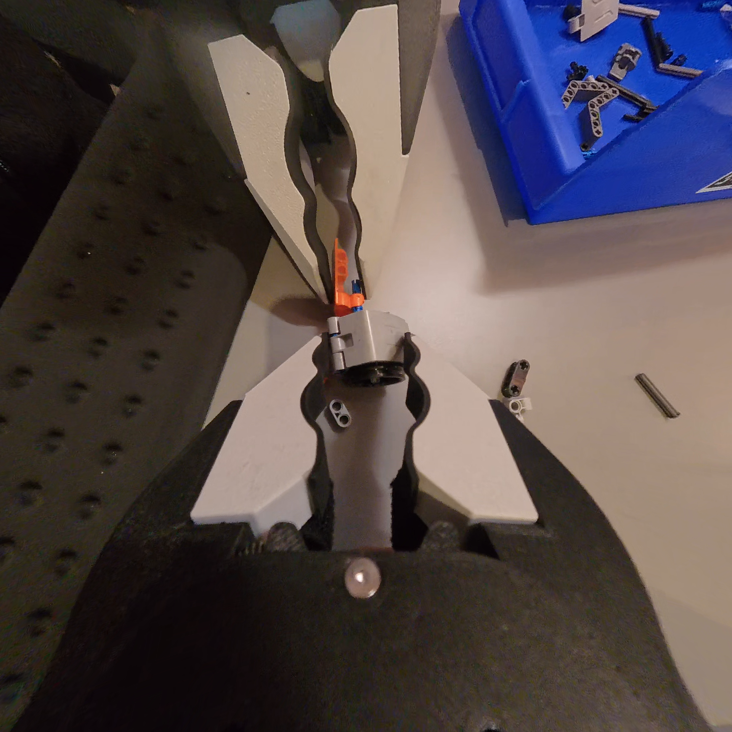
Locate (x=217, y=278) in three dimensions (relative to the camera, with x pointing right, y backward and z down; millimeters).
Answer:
(-76, -158, -45)

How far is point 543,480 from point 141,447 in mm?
156

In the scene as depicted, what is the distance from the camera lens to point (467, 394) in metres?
0.095

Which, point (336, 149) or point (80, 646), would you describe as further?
point (336, 149)

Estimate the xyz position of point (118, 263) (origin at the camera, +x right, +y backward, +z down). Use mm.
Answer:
(-121, -149, -50)

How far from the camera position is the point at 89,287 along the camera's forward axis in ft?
0.478

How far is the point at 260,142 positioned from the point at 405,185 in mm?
110

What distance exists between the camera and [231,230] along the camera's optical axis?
0.534 feet

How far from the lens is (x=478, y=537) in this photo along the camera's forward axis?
6.4 cm

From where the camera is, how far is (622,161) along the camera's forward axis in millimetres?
148

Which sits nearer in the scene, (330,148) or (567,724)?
(567,724)

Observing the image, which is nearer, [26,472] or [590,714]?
[590,714]

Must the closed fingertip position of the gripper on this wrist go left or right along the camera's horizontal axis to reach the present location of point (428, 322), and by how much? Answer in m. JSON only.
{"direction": "right", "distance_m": 0.037}

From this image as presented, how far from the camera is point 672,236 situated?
0.220 m

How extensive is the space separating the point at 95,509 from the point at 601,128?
37.1cm

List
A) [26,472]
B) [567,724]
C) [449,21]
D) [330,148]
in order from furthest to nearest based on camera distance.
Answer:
[449,21] > [330,148] > [26,472] > [567,724]

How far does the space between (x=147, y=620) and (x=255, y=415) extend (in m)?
0.048

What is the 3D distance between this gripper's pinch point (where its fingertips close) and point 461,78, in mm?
220

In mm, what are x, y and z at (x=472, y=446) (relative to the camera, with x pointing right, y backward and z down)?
(27, -78, 20)

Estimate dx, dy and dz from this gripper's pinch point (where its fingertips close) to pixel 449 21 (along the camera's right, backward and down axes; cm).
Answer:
(6.3, -8.2, -24.9)

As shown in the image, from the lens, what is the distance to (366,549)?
15.7 cm

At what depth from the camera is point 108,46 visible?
12.92 inches

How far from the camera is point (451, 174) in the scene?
208 millimetres

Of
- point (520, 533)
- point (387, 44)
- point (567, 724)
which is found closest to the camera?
point (567, 724)

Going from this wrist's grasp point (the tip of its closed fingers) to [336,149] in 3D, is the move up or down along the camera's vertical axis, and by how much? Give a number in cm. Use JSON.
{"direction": "up", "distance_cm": 12.7}

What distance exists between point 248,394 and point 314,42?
14.1 centimetres

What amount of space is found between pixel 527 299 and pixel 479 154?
109 millimetres
